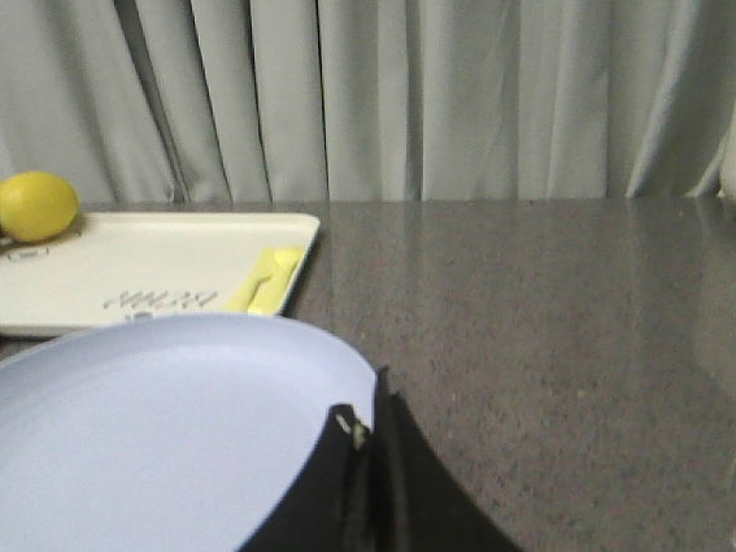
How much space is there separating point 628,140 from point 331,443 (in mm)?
742

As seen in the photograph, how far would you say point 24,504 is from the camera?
0.289 meters

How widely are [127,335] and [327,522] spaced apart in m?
0.352

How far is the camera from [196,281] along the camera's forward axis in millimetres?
545

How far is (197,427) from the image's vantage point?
0.340 metres

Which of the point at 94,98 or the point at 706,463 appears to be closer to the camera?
the point at 706,463

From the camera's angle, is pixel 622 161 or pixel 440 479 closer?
pixel 440 479

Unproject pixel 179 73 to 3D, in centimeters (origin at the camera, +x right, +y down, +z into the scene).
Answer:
(-21.5, -23.1, 72.8)

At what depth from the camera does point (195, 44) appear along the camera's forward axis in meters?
0.728

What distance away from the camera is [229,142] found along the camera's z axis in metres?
0.765

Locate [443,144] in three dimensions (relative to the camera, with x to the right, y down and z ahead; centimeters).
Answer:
(8.8, -15.4, 75.1)

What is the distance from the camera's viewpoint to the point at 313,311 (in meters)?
0.488

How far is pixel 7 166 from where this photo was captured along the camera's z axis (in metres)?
0.790

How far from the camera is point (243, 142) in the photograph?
0.765 metres

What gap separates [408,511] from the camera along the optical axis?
78mm

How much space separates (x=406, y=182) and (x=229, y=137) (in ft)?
0.725

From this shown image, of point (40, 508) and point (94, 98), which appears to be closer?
point (40, 508)

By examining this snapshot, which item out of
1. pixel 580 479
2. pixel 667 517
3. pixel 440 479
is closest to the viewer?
pixel 440 479

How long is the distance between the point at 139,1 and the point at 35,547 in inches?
23.96

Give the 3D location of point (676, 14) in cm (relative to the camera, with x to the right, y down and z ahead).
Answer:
(31.8, -26.9, 67.0)

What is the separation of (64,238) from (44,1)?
0.271 metres

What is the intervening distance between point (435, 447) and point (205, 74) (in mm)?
568

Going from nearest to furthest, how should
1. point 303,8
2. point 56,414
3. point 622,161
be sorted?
1. point 56,414
2. point 303,8
3. point 622,161
